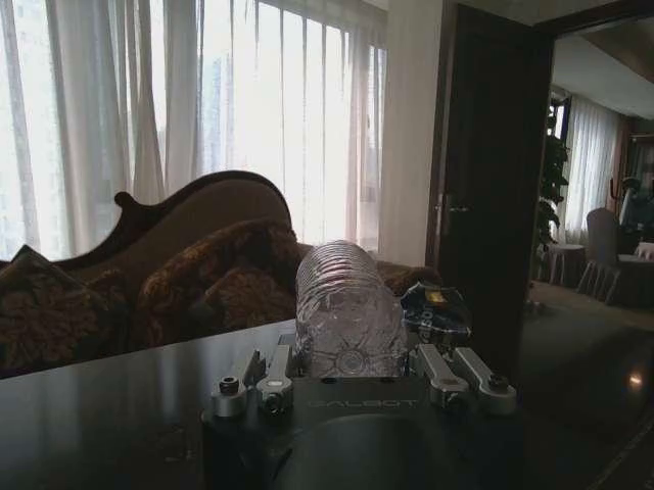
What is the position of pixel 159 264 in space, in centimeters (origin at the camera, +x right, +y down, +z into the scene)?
(-67.1, 6.3, 159.7)

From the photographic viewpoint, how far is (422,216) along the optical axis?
93.98 inches

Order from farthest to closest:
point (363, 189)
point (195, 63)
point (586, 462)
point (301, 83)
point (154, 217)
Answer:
point (363, 189), point (301, 83), point (195, 63), point (154, 217), point (586, 462)

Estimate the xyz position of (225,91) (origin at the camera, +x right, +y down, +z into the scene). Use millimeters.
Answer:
(-621, -956, 2419)

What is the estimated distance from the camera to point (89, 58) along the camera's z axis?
6.383ft

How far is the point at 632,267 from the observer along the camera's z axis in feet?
11.909

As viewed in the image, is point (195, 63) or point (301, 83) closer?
point (195, 63)

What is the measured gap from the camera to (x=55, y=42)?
1853 millimetres

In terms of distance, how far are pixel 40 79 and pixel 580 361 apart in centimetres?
231.6

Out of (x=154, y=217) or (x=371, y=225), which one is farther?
(x=371, y=225)

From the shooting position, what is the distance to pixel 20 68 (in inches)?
70.48

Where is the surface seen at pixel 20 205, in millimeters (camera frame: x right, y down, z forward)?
(-1436, -204, 1859)

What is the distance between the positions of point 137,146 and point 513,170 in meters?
2.201

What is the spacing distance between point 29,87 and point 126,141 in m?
0.449

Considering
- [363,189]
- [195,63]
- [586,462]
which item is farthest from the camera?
[363,189]

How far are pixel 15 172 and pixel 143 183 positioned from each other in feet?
1.813

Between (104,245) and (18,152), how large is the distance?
28.67 inches

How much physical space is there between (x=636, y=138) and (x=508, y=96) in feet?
11.746

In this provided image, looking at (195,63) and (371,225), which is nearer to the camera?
(195,63)

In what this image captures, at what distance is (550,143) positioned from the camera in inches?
125.95

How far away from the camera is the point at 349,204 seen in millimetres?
3160

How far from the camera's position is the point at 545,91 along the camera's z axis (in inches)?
98.86

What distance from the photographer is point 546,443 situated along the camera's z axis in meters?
0.369
